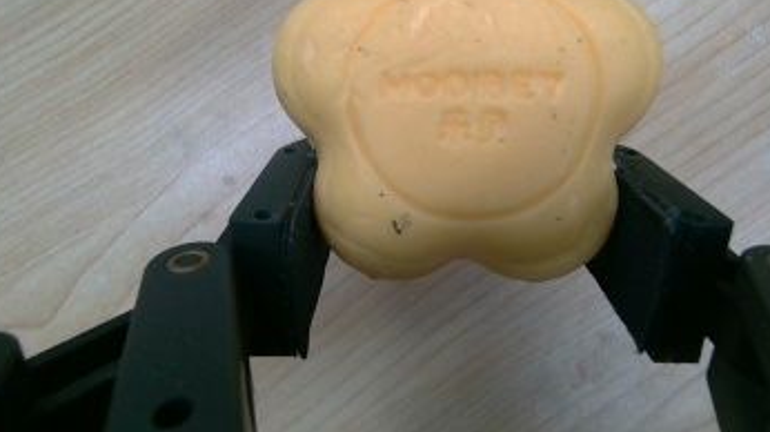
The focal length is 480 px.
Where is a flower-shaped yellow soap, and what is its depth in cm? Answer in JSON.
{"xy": [468, 67], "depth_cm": 6.3}
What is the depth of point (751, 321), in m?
0.061
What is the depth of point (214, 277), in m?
0.064
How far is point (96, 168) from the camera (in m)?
0.140
